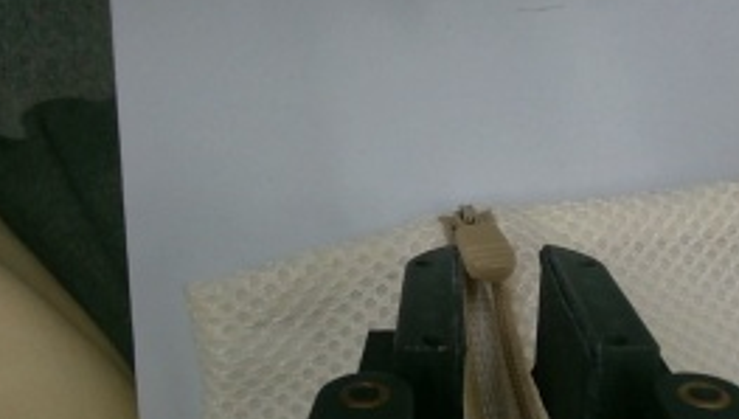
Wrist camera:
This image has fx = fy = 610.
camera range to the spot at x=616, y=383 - 6.9 centimeters
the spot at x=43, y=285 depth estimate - 21.8 centimeters
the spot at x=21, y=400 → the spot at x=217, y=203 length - 9.2 centimeters
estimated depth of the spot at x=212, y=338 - 15.4 centimeters
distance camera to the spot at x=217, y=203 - 17.1 centimeters
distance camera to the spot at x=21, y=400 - 19.5 centimeters
